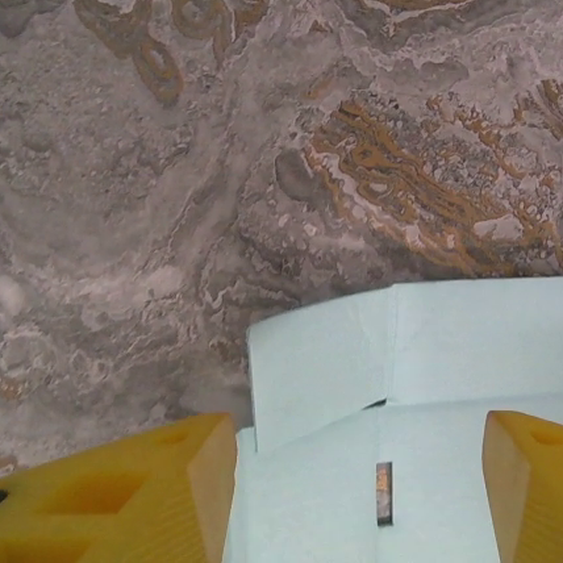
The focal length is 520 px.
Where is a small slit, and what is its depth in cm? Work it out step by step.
Position in the image: (383, 492)
Edges: (384, 462), (384, 525)
Apparent span = 525 - 462 = 63 px
Real span ~ 2.0 cm
Distance = focal length * real span / apparent span = 520 * 2.0 / 63 = 16.5 cm
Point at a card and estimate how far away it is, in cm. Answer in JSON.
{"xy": [516, 340], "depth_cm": 16.1}
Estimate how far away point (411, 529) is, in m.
0.159
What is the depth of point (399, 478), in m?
0.159
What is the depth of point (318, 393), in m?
0.147
